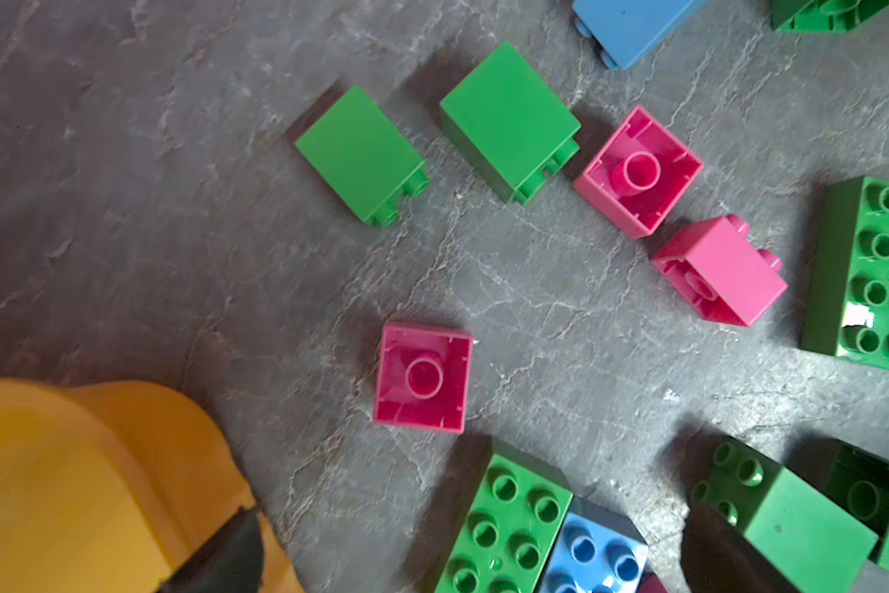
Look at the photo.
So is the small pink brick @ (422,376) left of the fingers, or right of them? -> left
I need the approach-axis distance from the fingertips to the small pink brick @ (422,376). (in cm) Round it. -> 8
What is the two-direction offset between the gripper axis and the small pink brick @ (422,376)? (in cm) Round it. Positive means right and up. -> -2, -3
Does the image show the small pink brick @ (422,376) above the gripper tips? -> yes
